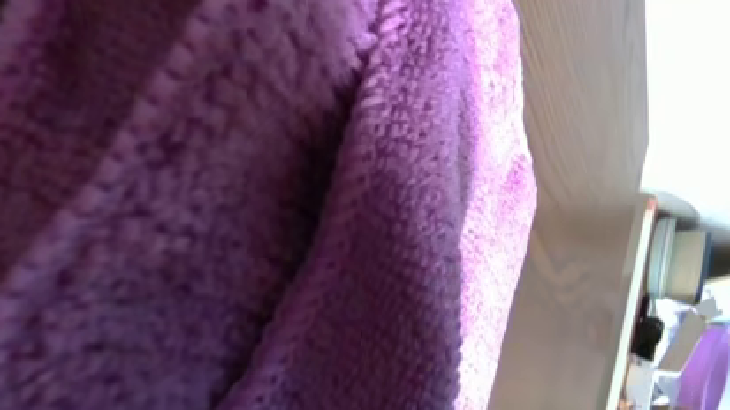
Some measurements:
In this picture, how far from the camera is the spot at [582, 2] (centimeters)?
34.8
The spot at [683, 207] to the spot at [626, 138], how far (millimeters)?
690
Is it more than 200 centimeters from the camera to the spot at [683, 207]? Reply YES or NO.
NO
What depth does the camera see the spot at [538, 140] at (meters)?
0.309
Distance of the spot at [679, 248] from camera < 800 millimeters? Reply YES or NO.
NO
